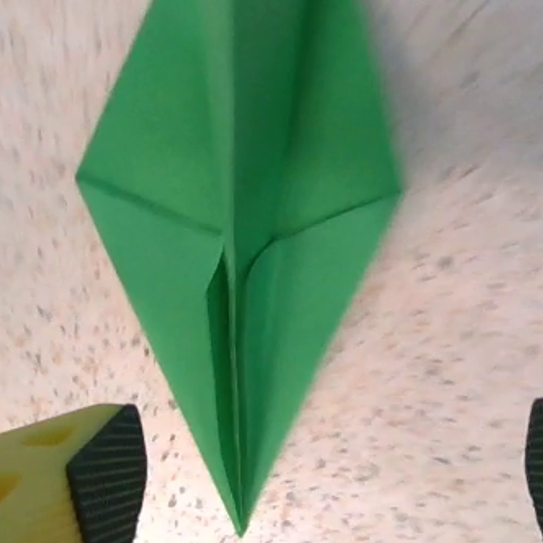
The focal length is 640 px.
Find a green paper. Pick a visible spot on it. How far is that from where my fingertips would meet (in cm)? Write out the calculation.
Where the fingertips would meet: pixel (337, 437), depth ≈ 9.3 cm
Green paper: pixel (239, 183), depth ≈ 21.0 cm
Forward = object depth − fingertip depth = 21.0 − 9.3 = 11.7 cm
Right of the fingertips ≈ -3.0 cm
Down from the fingertips ≈ -4.0 cm
Total distance = √(forward² + right² + down²) = √(11.7² + (-3.0)² + (-4.0)²) = 12.7 cm
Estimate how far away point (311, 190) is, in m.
0.23
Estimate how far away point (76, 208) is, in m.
0.24
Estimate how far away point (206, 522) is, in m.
0.23
